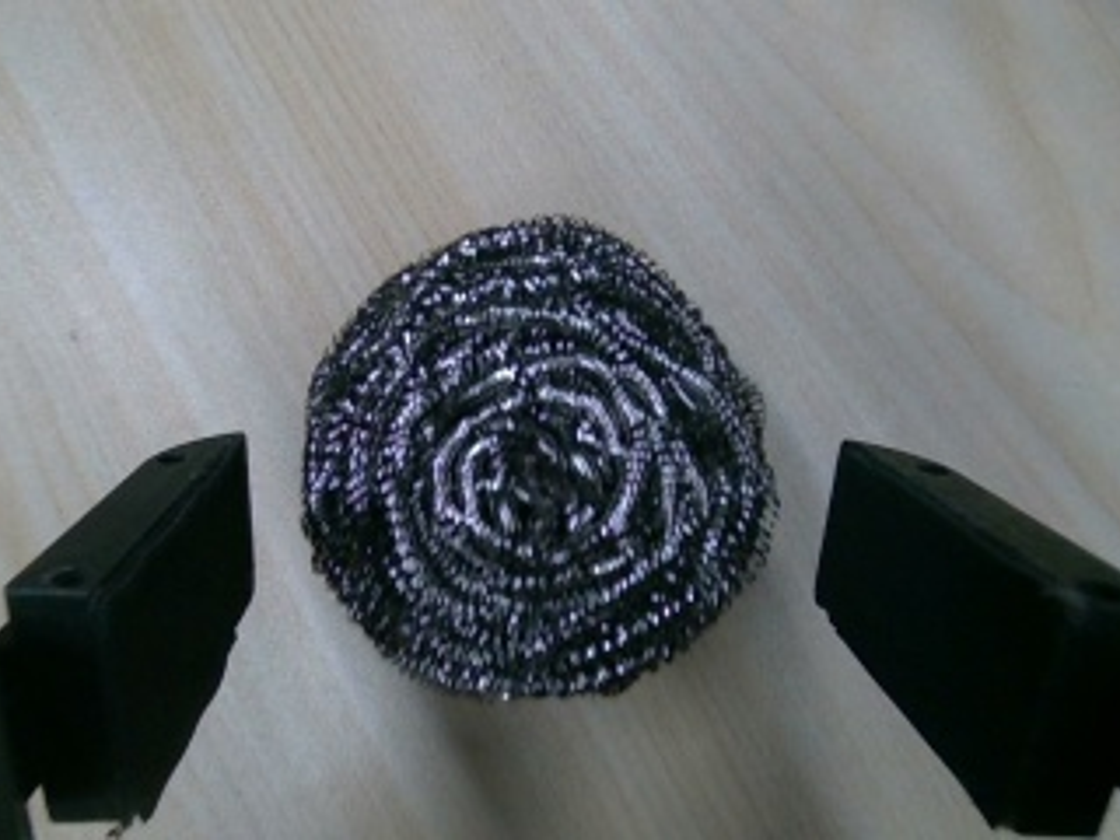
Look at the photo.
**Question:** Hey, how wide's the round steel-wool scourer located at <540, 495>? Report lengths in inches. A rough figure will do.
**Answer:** 2 in

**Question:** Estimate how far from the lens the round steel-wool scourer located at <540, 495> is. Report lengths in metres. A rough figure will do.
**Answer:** 0.08 m

